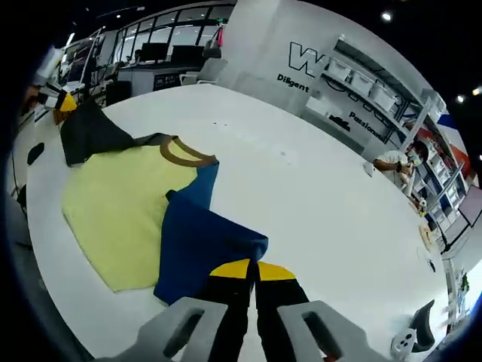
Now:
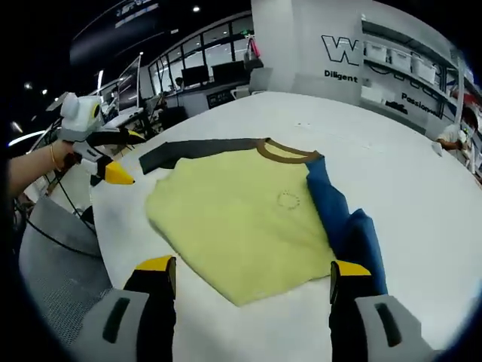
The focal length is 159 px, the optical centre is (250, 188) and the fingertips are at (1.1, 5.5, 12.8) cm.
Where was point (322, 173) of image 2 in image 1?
[209, 179]
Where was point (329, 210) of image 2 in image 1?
[197, 218]
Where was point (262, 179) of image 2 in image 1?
[152, 179]
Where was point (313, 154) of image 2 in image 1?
[209, 159]
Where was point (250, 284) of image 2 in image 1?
[122, 275]
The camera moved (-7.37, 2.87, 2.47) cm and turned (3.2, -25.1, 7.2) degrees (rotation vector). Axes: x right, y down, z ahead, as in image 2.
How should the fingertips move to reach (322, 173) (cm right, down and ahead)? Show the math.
Same point in image 1: (209, 179)
Lens distortion: too large to triangulate
Depth by eye ~ 25.8 cm
Right of the camera ~ 12.7 cm
Down from the camera ~ -2.8 cm
Offset = (right, down, depth) - fingertips = (12.7, -2.8, 25.8) - (1.1, 5.5, 12.8) = (11.6, -8.3, 13.0) cm
Would the fingertips close on that exact spot? no
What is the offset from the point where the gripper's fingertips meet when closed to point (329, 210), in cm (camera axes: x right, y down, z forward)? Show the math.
Same point in image 1: (197, 218)
Lens distortion: too large to triangulate
Depth by eye ~ 18.5 cm
Right of the camera ~ 10.1 cm
Down from the camera ~ 2.7 cm
Offset = (right, down, depth) - fingertips = (10.1, 2.7, 18.5) - (1.1, 5.5, 12.8) = (9.0, -2.8, 5.7) cm
Would the fingertips close on that exact spot? no
